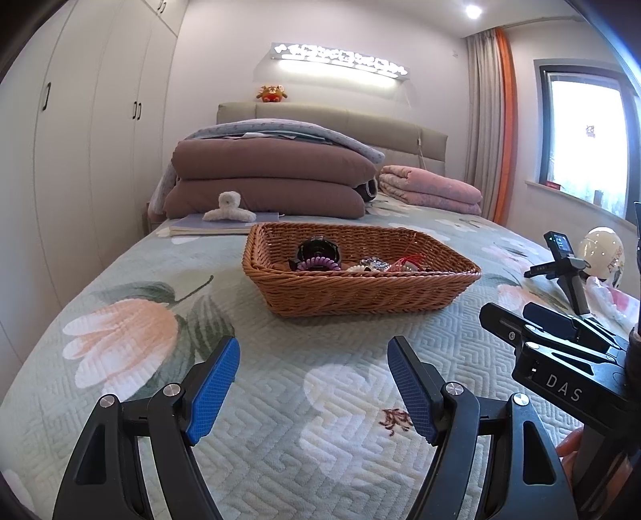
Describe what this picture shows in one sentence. A bedroom seen from a gripper's camera, with a woven basket of small items on a bed, folded bedding behind it, white wardrobes on the left and a window on the right.
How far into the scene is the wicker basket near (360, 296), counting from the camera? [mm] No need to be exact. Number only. 248
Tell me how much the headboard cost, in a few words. Can't tell from a photo.
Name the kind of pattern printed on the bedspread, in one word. Floral
